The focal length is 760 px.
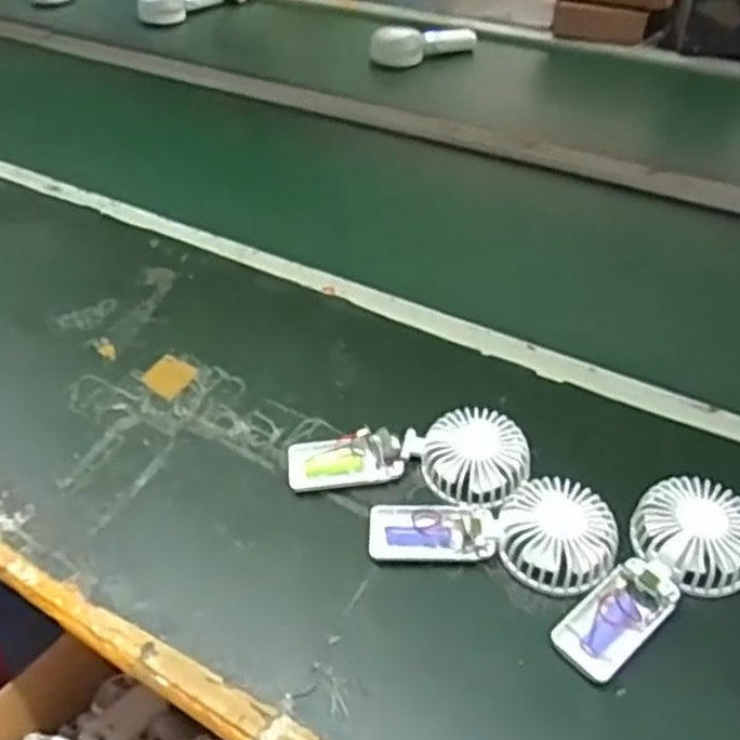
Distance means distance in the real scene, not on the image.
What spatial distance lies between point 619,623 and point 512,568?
0.263 ft

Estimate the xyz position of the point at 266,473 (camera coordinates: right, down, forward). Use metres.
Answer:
(-0.088, 0.087, 0.648)

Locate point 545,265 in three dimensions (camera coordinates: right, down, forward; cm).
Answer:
(27.1, -16.1, 118.3)

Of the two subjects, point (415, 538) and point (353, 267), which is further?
point (353, 267)

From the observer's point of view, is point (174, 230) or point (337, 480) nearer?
point (337, 480)

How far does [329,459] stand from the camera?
2.095ft

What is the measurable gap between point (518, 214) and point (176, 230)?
1.714 ft

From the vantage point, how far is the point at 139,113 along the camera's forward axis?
1330mm

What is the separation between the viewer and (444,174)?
1175mm

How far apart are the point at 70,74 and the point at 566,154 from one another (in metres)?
0.849

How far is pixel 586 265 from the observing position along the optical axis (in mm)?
1156

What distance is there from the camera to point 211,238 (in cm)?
89.1

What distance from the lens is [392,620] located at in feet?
1.822

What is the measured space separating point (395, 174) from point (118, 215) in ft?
1.591

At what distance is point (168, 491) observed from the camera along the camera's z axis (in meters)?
0.645

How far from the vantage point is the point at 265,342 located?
2.482ft

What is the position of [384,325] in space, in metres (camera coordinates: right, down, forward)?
(0.014, -0.044, 0.753)

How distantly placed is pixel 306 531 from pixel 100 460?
201mm

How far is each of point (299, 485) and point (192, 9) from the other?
3.845ft

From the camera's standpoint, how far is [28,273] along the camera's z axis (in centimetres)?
85.6

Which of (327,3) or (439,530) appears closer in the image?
(439,530)

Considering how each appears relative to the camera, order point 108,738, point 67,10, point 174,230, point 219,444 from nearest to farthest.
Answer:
point 219,444 < point 108,738 < point 174,230 < point 67,10

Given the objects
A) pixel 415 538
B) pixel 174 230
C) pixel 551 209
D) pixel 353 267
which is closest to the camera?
pixel 415 538
